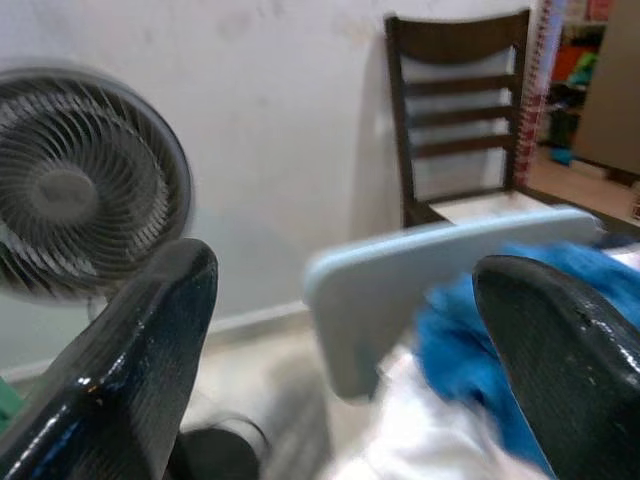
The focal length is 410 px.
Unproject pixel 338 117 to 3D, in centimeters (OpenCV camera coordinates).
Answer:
(3.5, -30.2, 100.4)

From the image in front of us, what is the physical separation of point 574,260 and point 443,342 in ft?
0.483

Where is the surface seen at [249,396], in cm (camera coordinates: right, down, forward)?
(-19.2, 40.2, 102.9)

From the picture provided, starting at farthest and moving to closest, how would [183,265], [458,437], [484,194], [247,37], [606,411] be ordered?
[484,194]
[247,37]
[458,437]
[183,265]
[606,411]

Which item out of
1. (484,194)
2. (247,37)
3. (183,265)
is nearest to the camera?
(183,265)

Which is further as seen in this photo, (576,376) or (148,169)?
(148,169)

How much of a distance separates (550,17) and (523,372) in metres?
1.246

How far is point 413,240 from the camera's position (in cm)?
45.3

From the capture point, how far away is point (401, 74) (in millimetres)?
962

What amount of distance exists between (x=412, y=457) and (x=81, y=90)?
1.461ft

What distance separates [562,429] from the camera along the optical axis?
7.1cm

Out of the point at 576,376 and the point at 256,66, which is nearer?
the point at 576,376

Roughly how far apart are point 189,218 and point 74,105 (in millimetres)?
165

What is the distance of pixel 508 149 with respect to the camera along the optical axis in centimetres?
109.8

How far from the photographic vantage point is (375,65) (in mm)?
977

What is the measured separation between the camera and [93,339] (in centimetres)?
6.1

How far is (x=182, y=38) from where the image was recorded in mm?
836

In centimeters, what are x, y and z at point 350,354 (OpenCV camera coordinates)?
(2.9, 12.8, 44.7)

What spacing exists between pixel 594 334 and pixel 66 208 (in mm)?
484

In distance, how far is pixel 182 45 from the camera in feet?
2.756

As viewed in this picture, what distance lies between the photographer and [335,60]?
0.943 metres

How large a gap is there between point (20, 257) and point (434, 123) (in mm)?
899

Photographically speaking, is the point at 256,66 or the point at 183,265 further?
the point at 256,66
